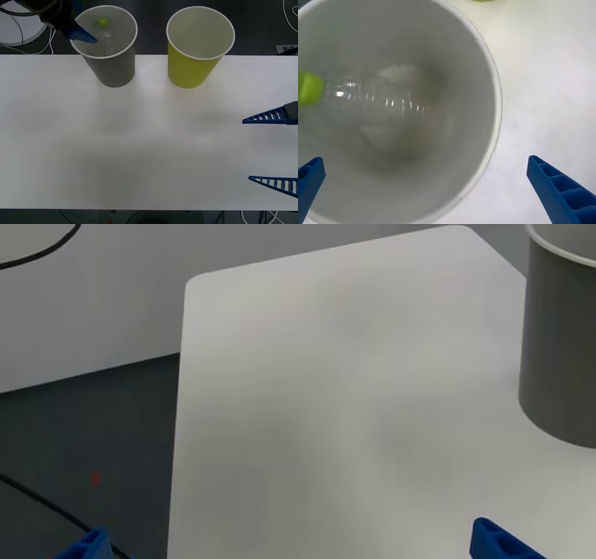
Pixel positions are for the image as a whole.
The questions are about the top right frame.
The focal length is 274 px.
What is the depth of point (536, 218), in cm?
42.1
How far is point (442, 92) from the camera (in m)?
0.40
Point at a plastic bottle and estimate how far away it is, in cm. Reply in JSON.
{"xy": [366, 99], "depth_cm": 39.9}
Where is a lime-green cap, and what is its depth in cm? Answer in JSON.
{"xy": [307, 88], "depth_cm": 27.9}
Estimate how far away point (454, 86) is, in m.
0.36
